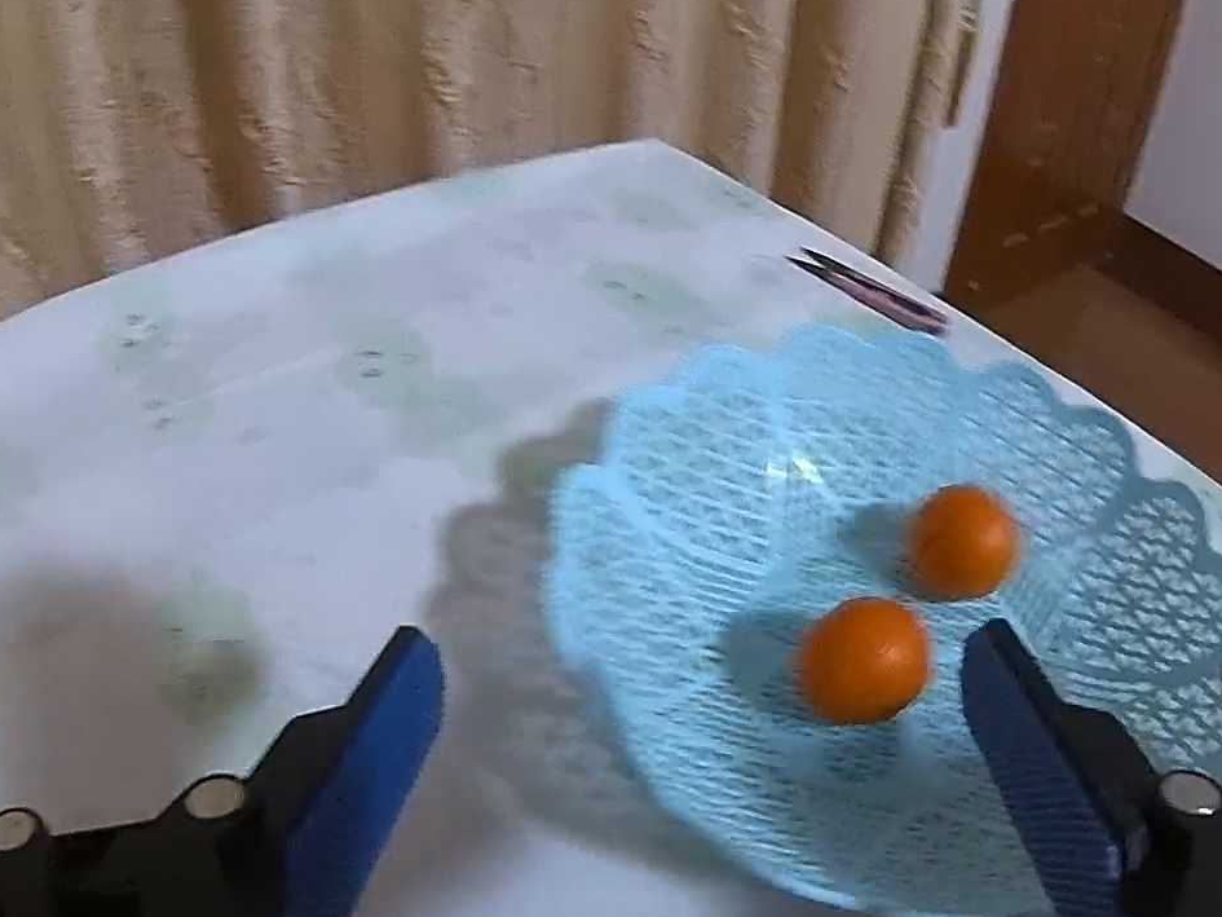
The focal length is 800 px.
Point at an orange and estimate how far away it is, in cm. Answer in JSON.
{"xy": [864, 661], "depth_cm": 20.4}
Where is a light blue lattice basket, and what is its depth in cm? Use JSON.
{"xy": [749, 492], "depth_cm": 27.9}
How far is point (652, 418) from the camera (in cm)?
25.5
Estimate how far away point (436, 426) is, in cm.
31.4
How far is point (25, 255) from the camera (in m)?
0.461
